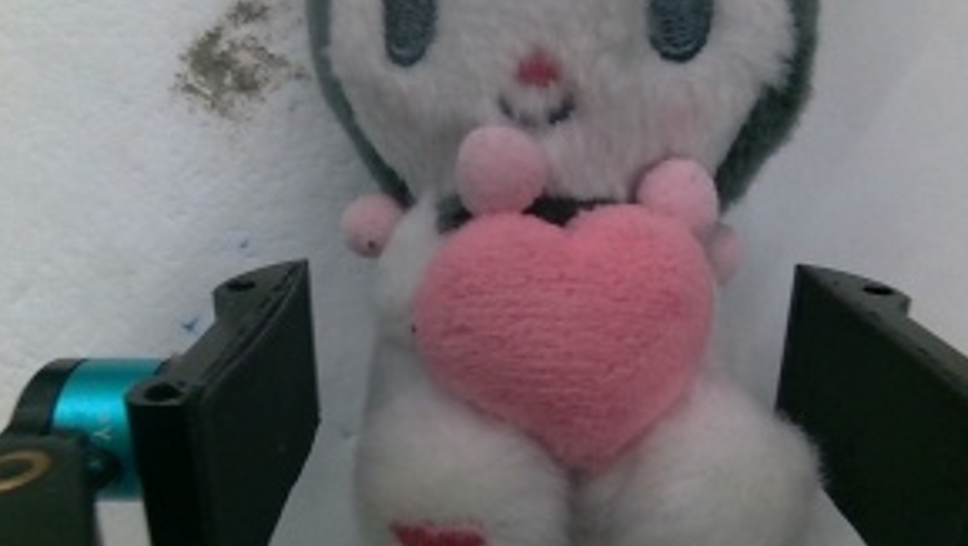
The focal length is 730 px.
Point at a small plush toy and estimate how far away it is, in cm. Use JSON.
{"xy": [557, 276], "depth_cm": 6.9}
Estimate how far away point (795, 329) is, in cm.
9.4
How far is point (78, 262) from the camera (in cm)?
12.5
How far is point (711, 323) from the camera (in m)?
0.072
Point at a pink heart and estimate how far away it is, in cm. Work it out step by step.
Location: (567, 326)
Edges: (502, 417), (631, 205)
Size in pixels = √((631 − 502)² + (417 − 205)²) = 248 px
True size ≈ 2.4 cm
Depth = focal length × true size / size in pixels = 730 × 2.4 / 248 = 7.1 cm
